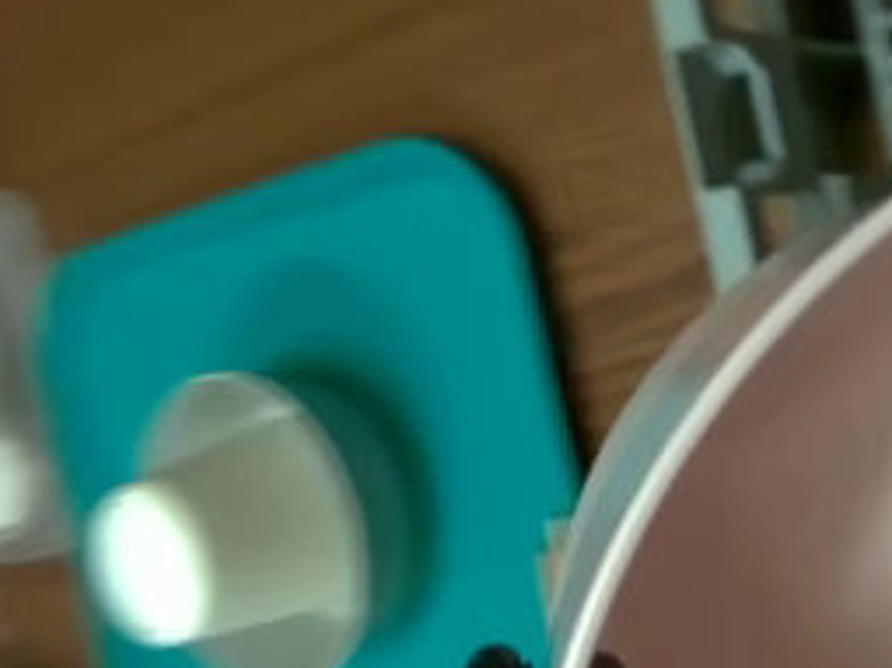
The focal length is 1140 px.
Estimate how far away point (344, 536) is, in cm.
39.2
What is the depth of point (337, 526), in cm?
39.5
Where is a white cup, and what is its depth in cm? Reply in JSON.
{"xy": [229, 533], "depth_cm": 37.0}
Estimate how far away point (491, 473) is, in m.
0.398
